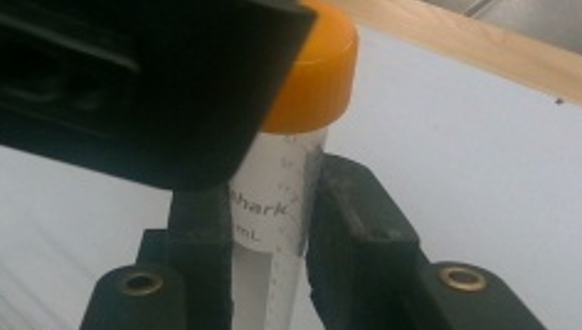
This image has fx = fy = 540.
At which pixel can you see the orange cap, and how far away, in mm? (316, 77), 70 millimeters
